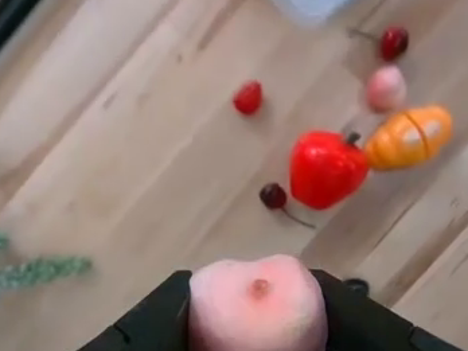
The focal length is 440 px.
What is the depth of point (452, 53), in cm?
35.7
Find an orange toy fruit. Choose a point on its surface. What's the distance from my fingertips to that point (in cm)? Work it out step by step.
Where the fingertips would meet: at (256, 293), depth ~ 11.0 cm
Orange toy fruit: at (406, 141), depth ~ 33.1 cm
Forward = object depth - fingertip depth = 33.1 - 11.0 = 22.1 cm
Right of the fingertips ~ 13.5 cm
Down from the fingertips ~ -7.7 cm
Total distance = sqrt(forward**2 + right**2 + down**2) = sqrt(22.1**2 + 13.5**2 + (-7.7)**2) = 27.0 cm
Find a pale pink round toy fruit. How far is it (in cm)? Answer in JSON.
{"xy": [257, 300], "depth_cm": 8.8}
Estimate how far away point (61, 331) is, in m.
0.382
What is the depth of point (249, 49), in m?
0.369
